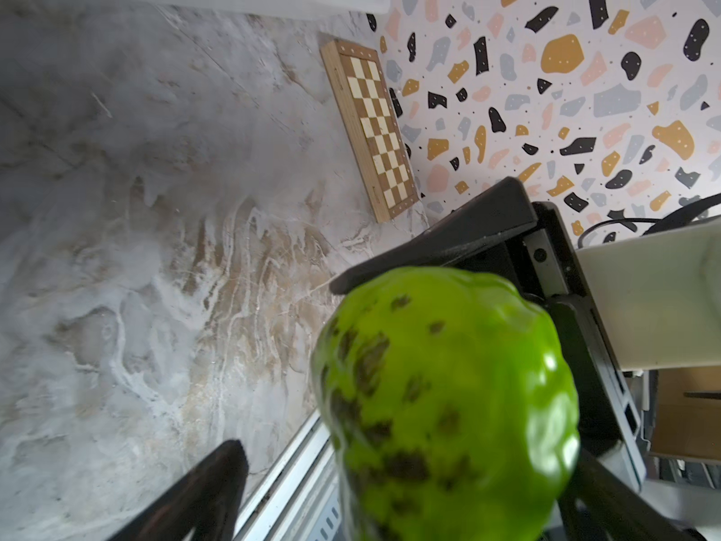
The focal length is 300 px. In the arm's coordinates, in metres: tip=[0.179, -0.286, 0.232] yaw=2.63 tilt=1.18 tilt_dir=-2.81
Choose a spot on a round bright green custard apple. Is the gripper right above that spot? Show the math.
Round bright green custard apple: pixel (444, 386)
Going straight down, the gripper lands at: (122, 414)
Gap right in the image ≈ -0.033 m (measured in the arm's xy plane; from this camera angle, the point appears right of the landing spot)
Gap up in the image ≈ 0.019 m
Image right, in the arm's axes = (cos(yaw), sin(yaw)) = (cos(2.63), sin(2.63)) = (-0.872, 0.490)
Image up, in the arm's axes = (-sin(yaw), cos(yaw)) = (-0.490, -0.872)
Move = gap right × image right + gap up × image up = -0.033 × (-0.872, 0.490) + 0.019 × (-0.490, -0.872) = (0.019, -0.033) m
Target = tip + move = (0.179, -0.286) + (0.019, -0.033) = (0.198, -0.319) m
Length of the move = √(0.019² + (-0.033)²) = 0.038 m
Lined up (within 0.02 m)? 0.038 ≥ 0.02, so no
